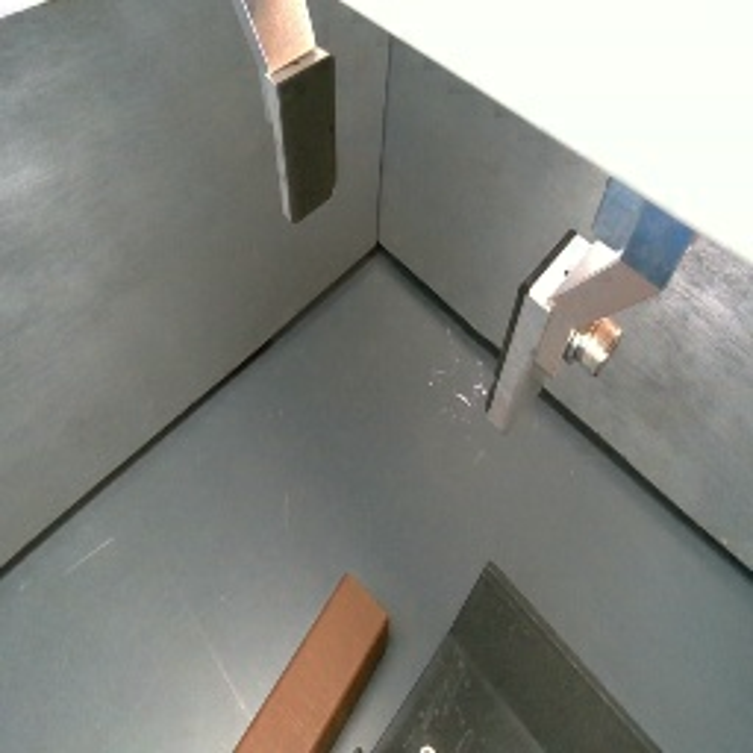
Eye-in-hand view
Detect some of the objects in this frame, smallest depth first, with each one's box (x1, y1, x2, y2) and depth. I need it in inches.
brown wooden block: [235, 574, 388, 753]; 8.1 in
black plastic tray: [374, 565, 659, 753]; 9.6 in

